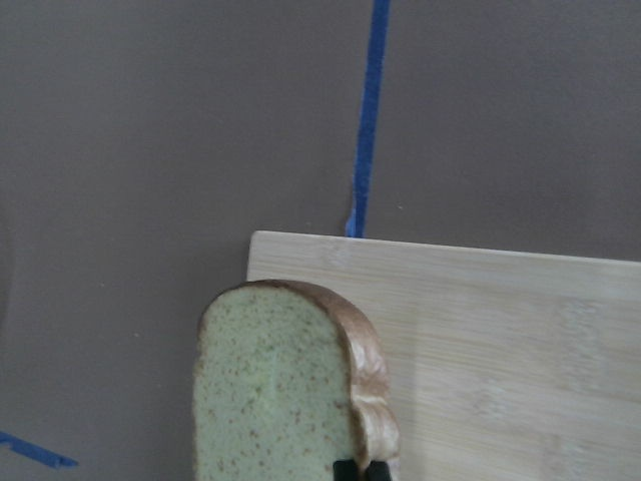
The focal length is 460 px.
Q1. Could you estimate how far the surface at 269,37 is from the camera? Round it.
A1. 29 centimeters

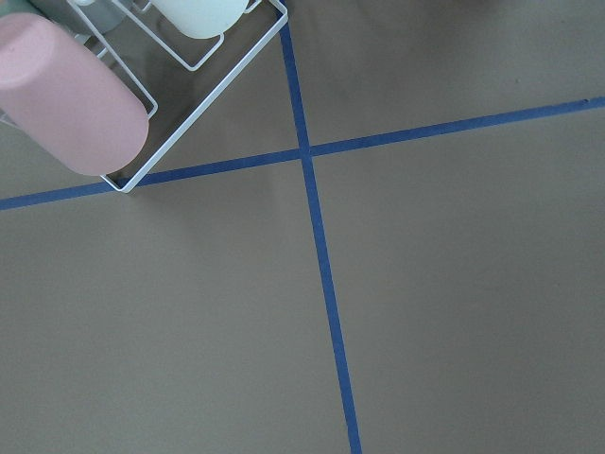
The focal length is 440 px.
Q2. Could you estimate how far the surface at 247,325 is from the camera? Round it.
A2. 40 centimeters

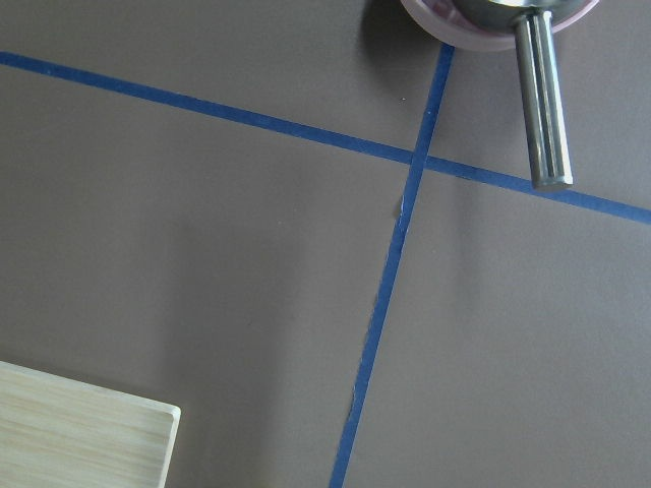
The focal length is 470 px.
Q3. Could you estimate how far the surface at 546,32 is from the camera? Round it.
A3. 25 centimeters

